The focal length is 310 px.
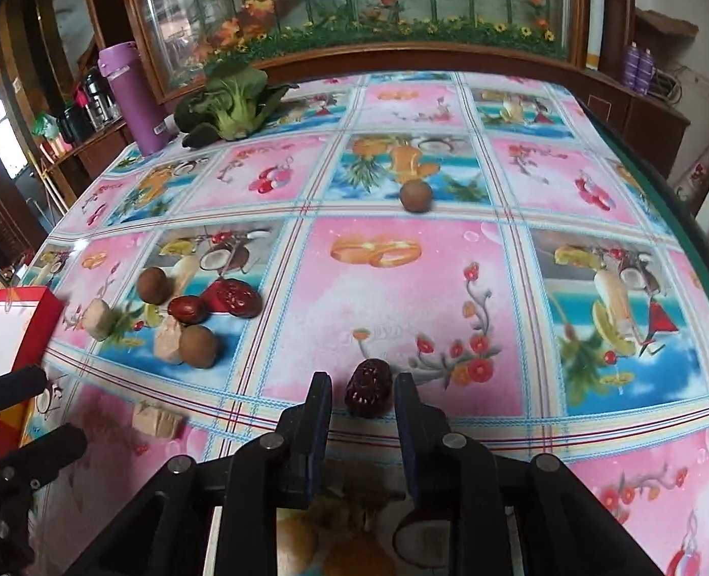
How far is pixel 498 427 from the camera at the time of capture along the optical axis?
115 mm

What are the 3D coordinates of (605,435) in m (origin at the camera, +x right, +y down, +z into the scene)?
(0.118, 0.068, 0.099)

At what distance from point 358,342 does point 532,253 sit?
12.2 centimetres

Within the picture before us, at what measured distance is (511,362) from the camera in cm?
13.3

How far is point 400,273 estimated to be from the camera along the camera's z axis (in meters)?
0.175

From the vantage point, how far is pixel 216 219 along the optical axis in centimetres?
23.7

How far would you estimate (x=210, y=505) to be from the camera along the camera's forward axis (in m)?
0.062

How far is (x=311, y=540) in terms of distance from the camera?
0.094 metres

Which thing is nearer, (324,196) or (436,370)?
(436,370)

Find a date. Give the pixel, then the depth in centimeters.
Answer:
[367,388], 12.2 centimeters

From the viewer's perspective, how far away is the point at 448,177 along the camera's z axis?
23.2 centimetres

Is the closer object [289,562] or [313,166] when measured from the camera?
[289,562]

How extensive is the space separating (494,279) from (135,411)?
205mm

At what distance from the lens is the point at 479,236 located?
18.6cm

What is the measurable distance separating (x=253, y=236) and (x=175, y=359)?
0.103 meters

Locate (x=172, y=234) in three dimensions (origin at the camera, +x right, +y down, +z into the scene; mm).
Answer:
(-157, -47, 235)

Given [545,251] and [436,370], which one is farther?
[545,251]

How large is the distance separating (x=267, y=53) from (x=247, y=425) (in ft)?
4.409
